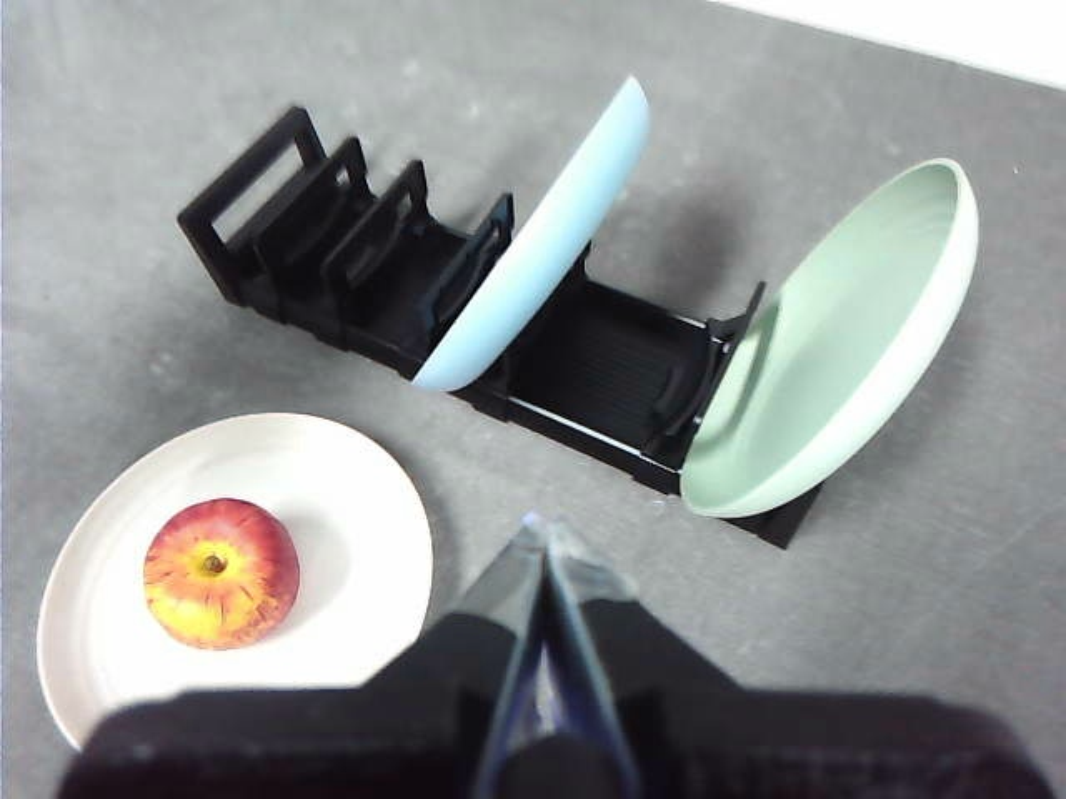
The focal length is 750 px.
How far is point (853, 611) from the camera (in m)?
0.393
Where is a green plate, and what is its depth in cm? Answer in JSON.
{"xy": [853, 328], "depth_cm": 37.7}
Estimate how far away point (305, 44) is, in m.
0.672
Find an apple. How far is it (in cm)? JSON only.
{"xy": [220, 561], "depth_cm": 35.6}
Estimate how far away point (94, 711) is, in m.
0.364
